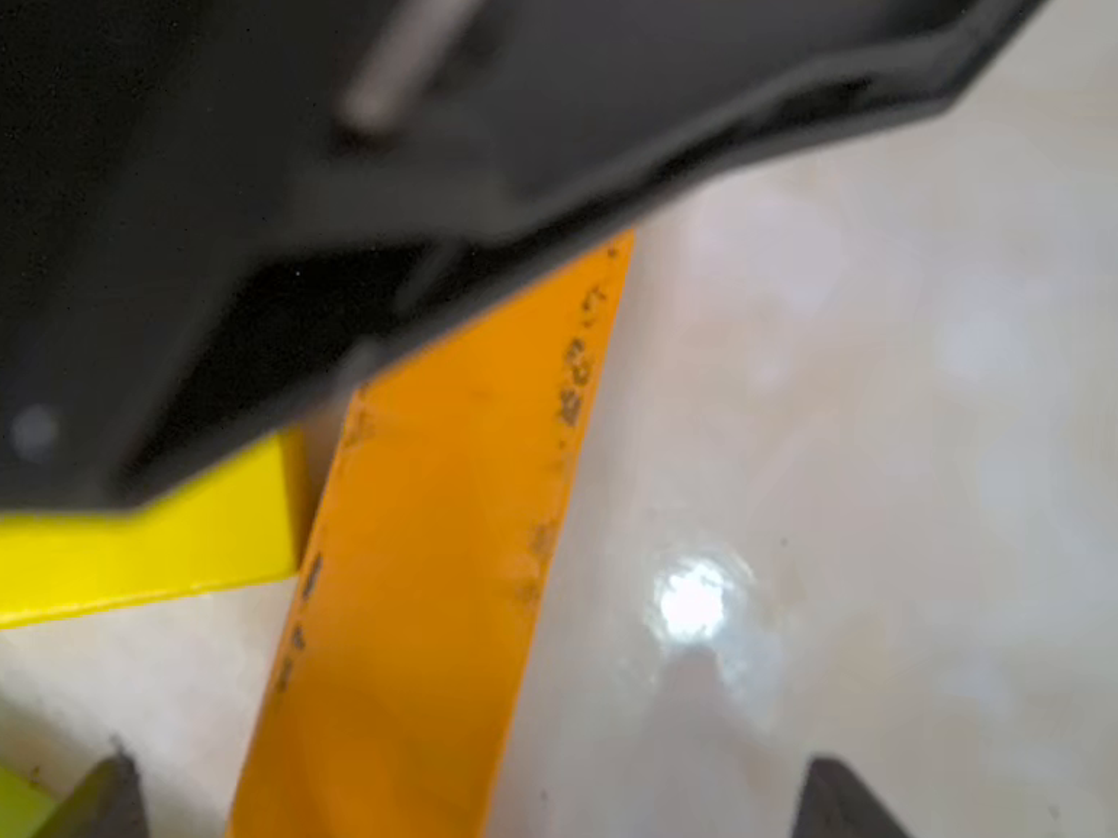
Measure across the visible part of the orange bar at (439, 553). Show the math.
Actual span ≈ 2.8 cm
Opposite edges: (316, 520), (543, 582)
Apparent span = sqrt((543 - 316)^2 + (582 - 520)^2) = 235 px
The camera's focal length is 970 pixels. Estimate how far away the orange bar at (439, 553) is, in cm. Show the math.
Depth = focal length * actual span / apparent span = 970 * 2.8 / 235 = 11.6 cm
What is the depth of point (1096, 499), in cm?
12.9
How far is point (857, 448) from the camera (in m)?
0.131
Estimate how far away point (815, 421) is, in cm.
13.1
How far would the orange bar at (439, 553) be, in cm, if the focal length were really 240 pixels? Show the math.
Depth = focal length * actual span / apparent span = 240 * 2.8 / 235 = 2.9 cm
